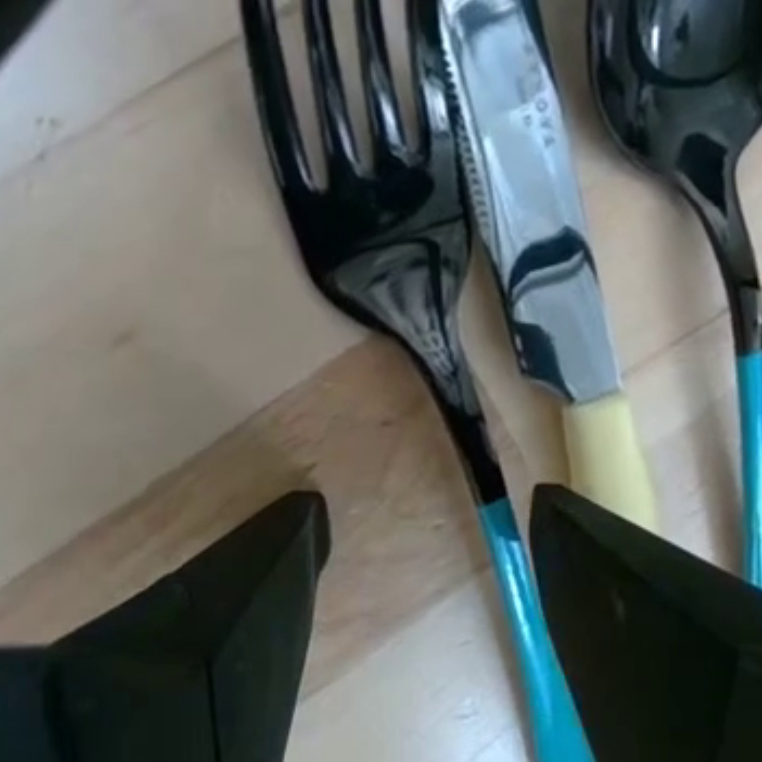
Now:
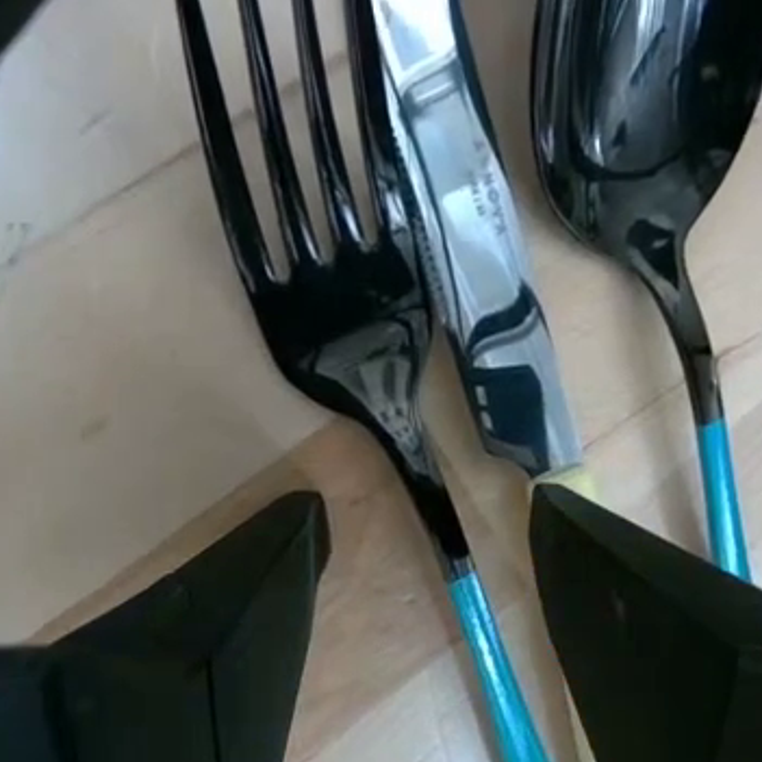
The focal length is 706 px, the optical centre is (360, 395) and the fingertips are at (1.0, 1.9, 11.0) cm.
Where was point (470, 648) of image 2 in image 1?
[497, 579]
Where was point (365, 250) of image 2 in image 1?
[406, 157]
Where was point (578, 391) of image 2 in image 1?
[619, 317]
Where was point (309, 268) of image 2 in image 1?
[347, 176]
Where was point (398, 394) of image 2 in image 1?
[434, 311]
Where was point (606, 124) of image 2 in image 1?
[668, 16]
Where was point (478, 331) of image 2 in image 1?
[523, 262]
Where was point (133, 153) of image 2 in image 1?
[171, 45]
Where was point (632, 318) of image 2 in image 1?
[678, 242]
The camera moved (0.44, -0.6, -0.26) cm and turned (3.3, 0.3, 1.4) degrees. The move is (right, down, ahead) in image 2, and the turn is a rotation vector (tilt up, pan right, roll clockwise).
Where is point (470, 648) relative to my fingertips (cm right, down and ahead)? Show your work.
In image 1: (497, 579)
Lens distortion: small
Without the rotation = (497, 579) rotated by (-3.3, -0.3, -1.4) degrees = (500, 619)
Parallax in x = 500 - 470 = 30 px
Pixels from centre = 500 - 360 = 140 px
Depth = (focal length × move right - pixels from centre × move ahead) / parallax = (706 × 0.44 - 140 × (-0.26)) / 30 = (310.64 - (-36.4)) / 30 = 347.04 / 30 = 11.6 cm
Right of the camera = (x - centre x) × depth / focal length = (470 - 360) × 11.6 / 706 = 1.8 cm
Down from the camera = (y - centre y) × depth / focal length = (648 - 395) × 11.6 / 706 = 4.2 cm
Offset = (right, down, depth) - fingertips = (1.8, 4.2, 11.6) - (1.0, 1.9, 11.0) = (0.8, 2.3, 0.6) cm
Would the fingertips close on that exact spot? no
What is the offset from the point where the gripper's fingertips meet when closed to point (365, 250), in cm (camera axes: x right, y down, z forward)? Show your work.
In image 1: (406, 157)
Lens distortion: small
Without the rotation = (406, 157) rotated by (-3.3, -0.3, -1.4) degrees = (396, 201)
Parallax in y = 201 - 250 = -49 px
Pixels from centre = 201 - 395 = -194 px
Depth = (focal length × move down - pixels from centre × move ahead) / parallax = (706 × (-0.6) - (-194) × (-0.26)) / (-49) = (-423.6 - 50.44) / (-49) = -474.04 / (-49) = 9.7 cm
Right of the camera = (x - centre x) × depth / focal length = (365 - 360) × 9.7 / 706 = 0.1 cm
Down from the camera = (y - centre y) × depth / focal length = (250 - 395) × 9.7 / 706 = -2.0 cm
Offset = (right, down, depth) - fingertips = (0.1, -2.0, 9.7) - (1.0, 1.9, 11.0) = (-0.9, -3.9, -1.3) cm
Would the fingertips close on that exact spot? no
